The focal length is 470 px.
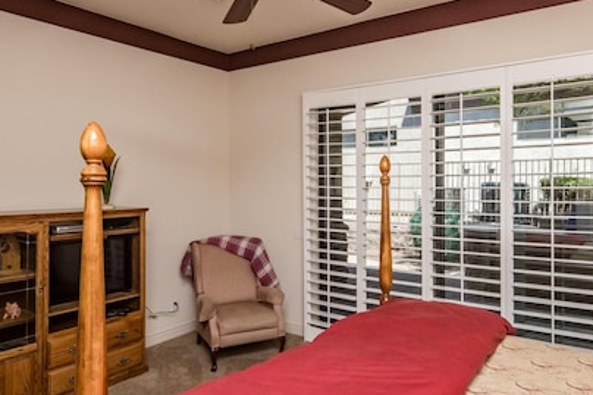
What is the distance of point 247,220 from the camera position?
192 inches

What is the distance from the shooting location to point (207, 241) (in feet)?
14.7

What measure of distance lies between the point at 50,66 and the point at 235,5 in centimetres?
196

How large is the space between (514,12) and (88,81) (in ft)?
10.6

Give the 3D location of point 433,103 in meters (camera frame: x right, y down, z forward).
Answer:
(1.05, -0.71, 3.63)

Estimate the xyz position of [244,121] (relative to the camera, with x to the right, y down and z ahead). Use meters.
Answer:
(-0.53, -0.78, 4.92)

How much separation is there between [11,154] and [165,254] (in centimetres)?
153

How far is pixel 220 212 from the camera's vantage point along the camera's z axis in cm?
496

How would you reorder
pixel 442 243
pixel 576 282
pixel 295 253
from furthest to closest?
pixel 295 253, pixel 442 243, pixel 576 282

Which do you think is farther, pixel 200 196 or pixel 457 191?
pixel 200 196

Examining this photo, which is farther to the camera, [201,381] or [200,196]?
[200,196]

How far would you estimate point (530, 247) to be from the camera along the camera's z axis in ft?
10.4

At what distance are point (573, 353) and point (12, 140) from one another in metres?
3.68

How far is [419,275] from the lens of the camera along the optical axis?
3654 mm

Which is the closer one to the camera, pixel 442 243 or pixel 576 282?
pixel 576 282

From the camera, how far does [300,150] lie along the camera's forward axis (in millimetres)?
4481

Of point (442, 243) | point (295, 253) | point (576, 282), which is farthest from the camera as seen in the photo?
point (295, 253)

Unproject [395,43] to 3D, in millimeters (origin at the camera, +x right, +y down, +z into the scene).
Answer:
(806, -1242, 3887)

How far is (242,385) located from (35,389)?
211 centimetres

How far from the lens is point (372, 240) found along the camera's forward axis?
3948 mm

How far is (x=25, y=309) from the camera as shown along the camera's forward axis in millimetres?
2983

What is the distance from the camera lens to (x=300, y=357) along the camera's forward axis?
1.82 m

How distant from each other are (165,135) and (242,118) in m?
0.86
